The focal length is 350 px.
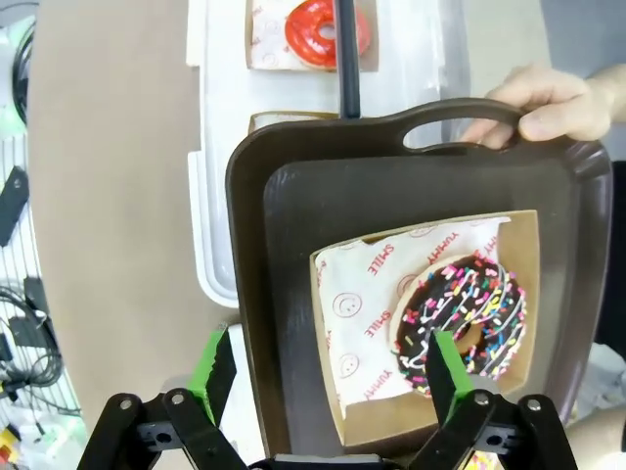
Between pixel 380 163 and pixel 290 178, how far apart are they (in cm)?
5.4

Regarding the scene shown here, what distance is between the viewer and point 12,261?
0.508 metres

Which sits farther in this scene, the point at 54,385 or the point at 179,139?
the point at 54,385

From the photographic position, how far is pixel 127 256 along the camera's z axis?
1.313 ft

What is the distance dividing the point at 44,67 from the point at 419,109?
0.482 meters

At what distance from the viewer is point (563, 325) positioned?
10.15 inches

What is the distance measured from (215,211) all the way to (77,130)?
0.705 feet

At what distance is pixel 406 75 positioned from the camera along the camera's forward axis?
37.6 cm

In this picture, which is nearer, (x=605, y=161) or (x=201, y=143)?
(x=605, y=161)

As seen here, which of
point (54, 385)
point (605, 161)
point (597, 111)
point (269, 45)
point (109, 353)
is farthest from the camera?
point (54, 385)

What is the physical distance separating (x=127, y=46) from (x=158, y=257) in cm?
26.9

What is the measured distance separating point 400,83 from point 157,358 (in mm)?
464

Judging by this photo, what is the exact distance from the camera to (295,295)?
21.3cm

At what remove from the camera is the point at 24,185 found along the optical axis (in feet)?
1.559

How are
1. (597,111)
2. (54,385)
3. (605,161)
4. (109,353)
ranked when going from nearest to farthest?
1. (597,111)
2. (605,161)
3. (109,353)
4. (54,385)

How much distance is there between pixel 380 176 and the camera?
0.673 ft

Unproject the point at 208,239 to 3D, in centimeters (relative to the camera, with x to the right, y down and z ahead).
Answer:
(-11.9, -0.5, 38.9)

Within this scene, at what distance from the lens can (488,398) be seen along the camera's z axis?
0.303 feet

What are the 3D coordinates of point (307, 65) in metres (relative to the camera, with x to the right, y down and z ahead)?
(-0.007, -0.196, 0.357)

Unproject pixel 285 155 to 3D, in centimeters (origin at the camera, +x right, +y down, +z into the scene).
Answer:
(-1.6, -4.8, 18.9)

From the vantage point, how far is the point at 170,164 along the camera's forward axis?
386 mm

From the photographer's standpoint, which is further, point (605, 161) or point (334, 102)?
point (334, 102)

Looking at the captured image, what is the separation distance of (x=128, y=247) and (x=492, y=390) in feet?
1.366
